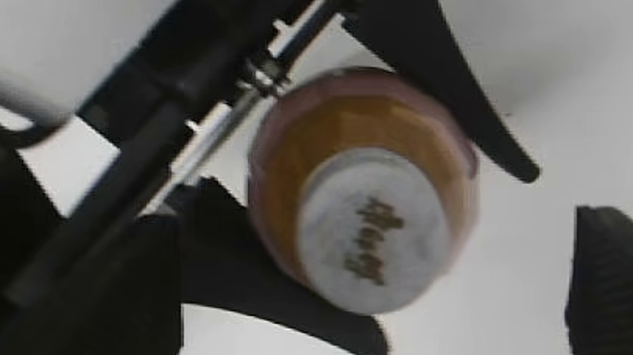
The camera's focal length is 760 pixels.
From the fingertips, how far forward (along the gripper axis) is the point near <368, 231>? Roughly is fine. 0.02 m
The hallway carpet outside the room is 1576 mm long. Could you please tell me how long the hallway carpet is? The hallway carpet is 1576 mm long.
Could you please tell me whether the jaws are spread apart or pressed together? The jaws are spread apart.
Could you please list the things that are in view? There is a round orange, pink and white object with brown markings, along with black gripper parts and a metal rod, over a pale surface.
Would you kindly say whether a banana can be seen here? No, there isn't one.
